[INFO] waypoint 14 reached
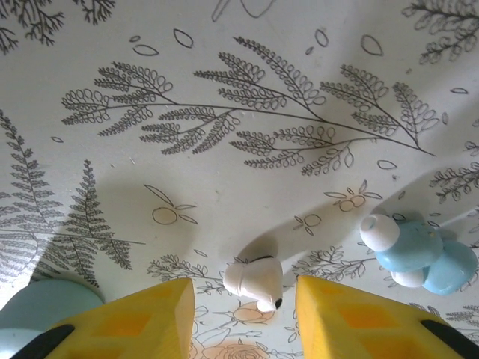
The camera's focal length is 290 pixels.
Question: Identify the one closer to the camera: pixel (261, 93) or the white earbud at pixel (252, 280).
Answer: I'd say pixel (261, 93).

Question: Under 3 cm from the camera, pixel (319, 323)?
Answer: no

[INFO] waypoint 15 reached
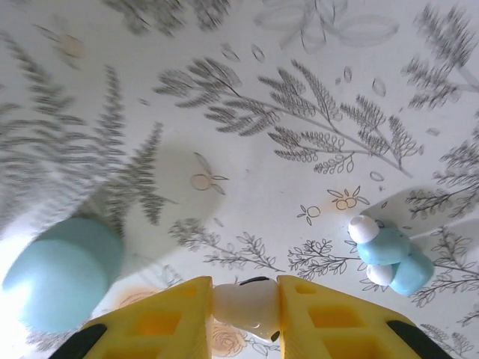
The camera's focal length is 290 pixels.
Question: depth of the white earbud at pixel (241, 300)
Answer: Roughly 8.6 cm from the viewpoint.

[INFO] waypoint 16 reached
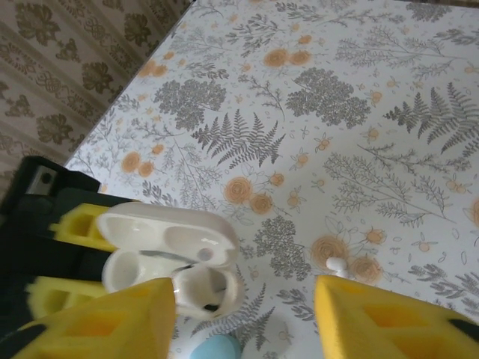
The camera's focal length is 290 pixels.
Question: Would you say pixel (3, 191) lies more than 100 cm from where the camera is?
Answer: no

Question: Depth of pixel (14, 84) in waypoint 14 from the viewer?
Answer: Depth: 7.9 cm.

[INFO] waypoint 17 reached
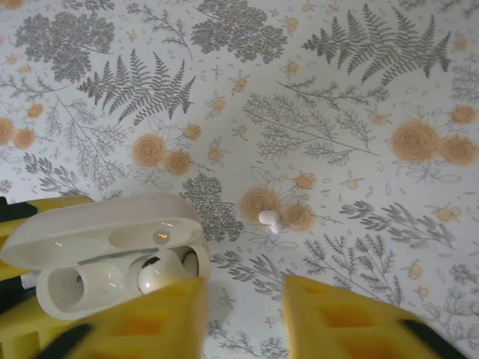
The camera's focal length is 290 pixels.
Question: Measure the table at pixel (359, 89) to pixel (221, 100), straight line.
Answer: Approximately 15.6 cm.

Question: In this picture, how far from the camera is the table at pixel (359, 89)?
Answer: Its depth is about 31.9 cm.

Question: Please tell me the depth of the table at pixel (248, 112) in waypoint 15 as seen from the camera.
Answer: 11.8 cm or so.

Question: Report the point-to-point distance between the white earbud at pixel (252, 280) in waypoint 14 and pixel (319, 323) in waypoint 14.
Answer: It's about 4.1 cm.

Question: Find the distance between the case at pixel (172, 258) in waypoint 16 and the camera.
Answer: I'd estimate 12.0 cm.

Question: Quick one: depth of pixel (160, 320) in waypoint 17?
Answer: It's 7.2 cm away.

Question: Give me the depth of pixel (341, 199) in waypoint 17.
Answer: Roughly 30.0 cm from the viewpoint.

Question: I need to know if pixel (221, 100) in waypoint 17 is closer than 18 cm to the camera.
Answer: no

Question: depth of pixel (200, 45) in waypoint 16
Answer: Roughly 57.2 cm from the viewpoint.

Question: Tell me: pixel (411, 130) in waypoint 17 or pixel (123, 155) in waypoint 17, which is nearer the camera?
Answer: That's pixel (411, 130) in waypoint 17.

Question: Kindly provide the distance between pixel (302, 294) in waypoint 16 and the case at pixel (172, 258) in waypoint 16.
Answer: It's about 25.2 cm.

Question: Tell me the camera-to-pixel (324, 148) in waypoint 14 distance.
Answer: Estimated at 8.9 cm.

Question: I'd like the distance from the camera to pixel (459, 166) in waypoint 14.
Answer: Pixel (459, 166) in waypoint 14 sits about 9.3 cm away.

